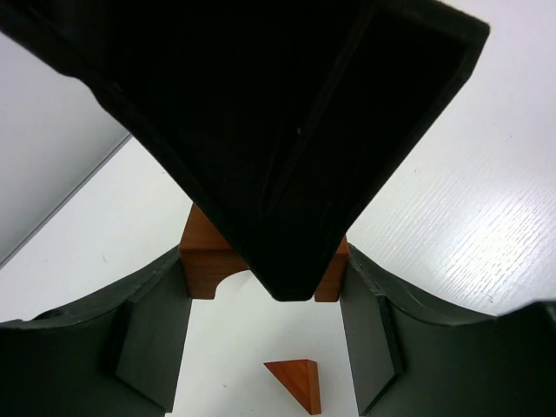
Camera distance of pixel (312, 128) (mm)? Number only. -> 70
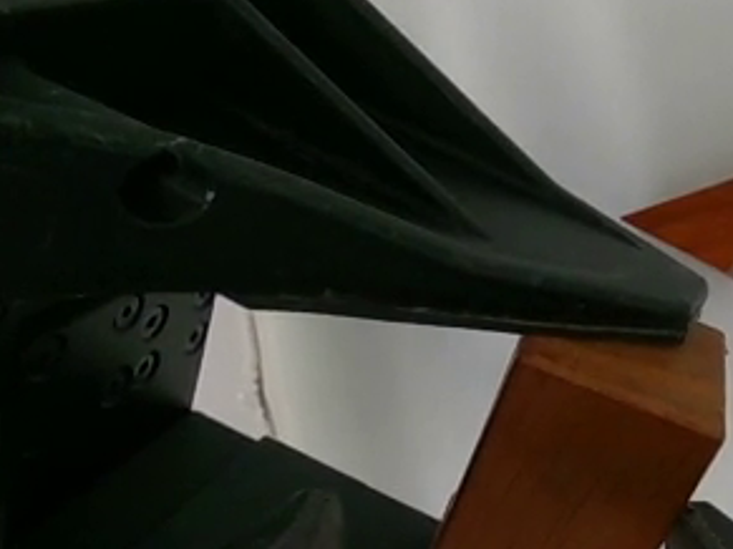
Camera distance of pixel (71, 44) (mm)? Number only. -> 120
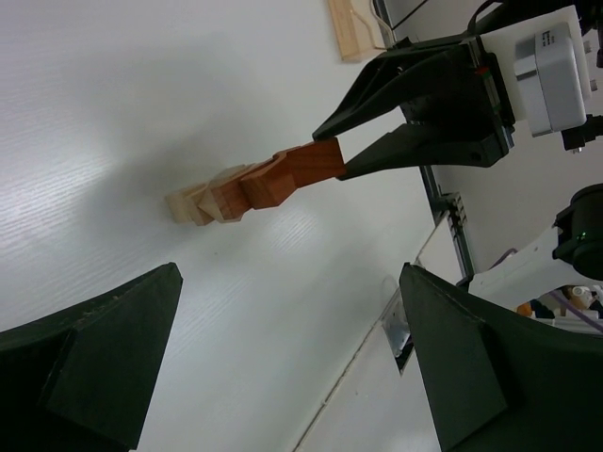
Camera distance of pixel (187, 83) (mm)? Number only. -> 383
